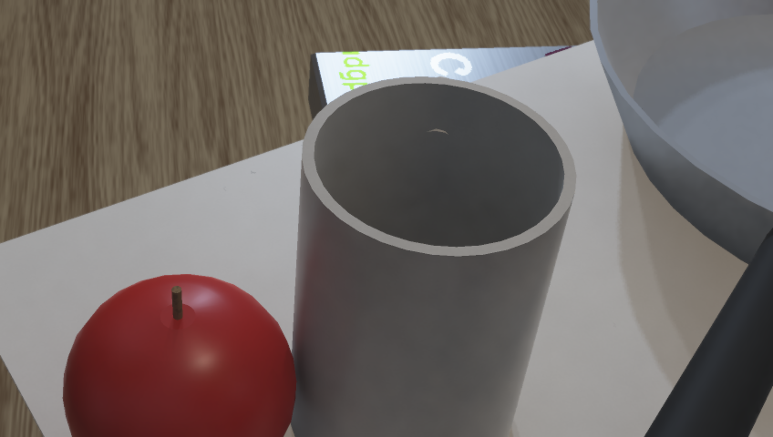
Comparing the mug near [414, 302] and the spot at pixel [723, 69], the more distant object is the spot at pixel [723, 69].
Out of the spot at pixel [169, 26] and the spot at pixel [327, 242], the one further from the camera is the spot at pixel [169, 26].
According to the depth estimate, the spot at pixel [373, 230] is 10 inches from the camera.
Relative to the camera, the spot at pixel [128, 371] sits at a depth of 11 inches.
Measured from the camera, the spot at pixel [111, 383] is 11 inches away.
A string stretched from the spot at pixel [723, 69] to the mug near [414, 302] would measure 11 inches.
